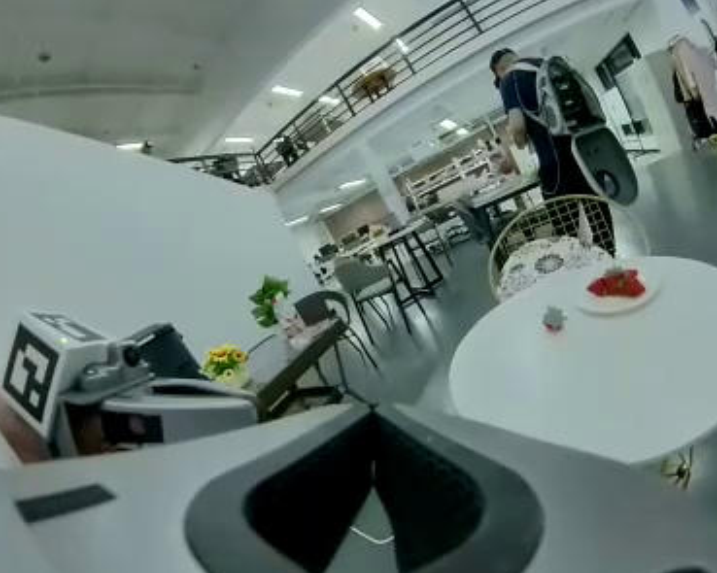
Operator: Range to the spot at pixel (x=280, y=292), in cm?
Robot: 139.1 cm
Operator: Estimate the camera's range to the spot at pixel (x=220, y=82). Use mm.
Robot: 4910 mm
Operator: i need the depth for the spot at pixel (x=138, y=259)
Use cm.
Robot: 225.1 cm
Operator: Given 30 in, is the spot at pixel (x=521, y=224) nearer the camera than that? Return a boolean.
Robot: false
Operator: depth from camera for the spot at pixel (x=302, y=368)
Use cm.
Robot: 113.7 cm
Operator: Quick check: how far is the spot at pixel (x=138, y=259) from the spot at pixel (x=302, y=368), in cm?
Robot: 209.5 cm
